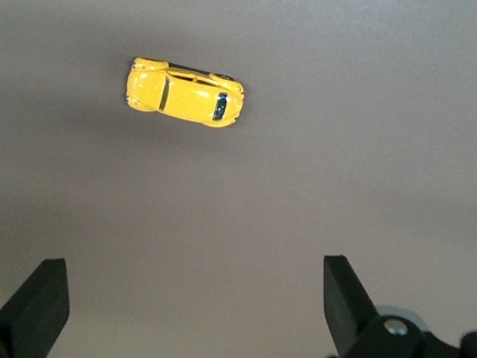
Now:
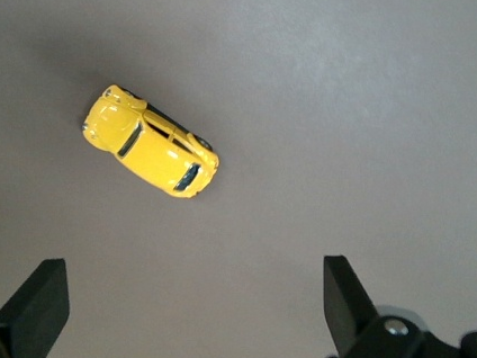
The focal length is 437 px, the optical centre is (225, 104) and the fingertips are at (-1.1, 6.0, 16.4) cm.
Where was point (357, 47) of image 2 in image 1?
out of view
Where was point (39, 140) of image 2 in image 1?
[99, 123]
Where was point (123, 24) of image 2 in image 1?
[125, 8]
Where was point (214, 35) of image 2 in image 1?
out of view
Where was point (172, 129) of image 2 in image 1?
[194, 74]
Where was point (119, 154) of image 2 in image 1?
[160, 108]
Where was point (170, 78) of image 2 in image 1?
[177, 35]
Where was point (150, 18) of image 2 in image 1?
out of view
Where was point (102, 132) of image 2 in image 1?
[142, 97]
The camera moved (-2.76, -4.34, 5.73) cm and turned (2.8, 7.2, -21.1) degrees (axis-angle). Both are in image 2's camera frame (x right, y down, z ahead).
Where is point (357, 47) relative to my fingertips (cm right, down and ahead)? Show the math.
Match in image 1: out of view, so can't triangulate
Estimated depth ≈ 33.6 cm
Right of the camera = (x − centre x) × depth / focal length = (357 − 225) × 33.6 / 437 = 10.1 cm
Down from the camera = (y − centre y) × depth / focal length = (47 − 104) × 33.6 / 437 = -4.4 cm
Offset = (right, down, depth) − fingertips = (10.1, -4.4, 33.6) − (-1.1, 6.0, 16.4) = (11.2, -10.4, 17.2) cm
Between the fingers? no
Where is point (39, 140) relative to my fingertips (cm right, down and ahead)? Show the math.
Match in image 1: (99, 123)
Lens distortion: small
Without the rotation = (99, 123) rotated by (-2.8, -7.2, 21.1) degrees = (36, 86)
Disparity in y = 86 − 140 = -54 px
Pixels from centre = 86 − 104 = -18 px
Depth = (focal length × move down − pixels from centre × move ahead) / disparity = (437 × (-4.34) − (-18) × 5.73) / (-54) = (-1896.58 − (-103.14)) / (-54) = -1793.44 / (-54) = 33.2 cm
Right of the camera = (x − centre x) × depth / focal length = (39 − 225) × 33.2 / 437 = -14.1 cm
Down from the camera = (y − centre y) × depth / focal length = (140 − 104) × 33.2 / 437 = 2.7 cm
Offset = (right, down, depth) − fingertips = (-14.1, 2.7, 33.2) − (-1.1, 6.0, 16.4) = (-13.0, -3.3, 16.8) cm
Between the fingers? no
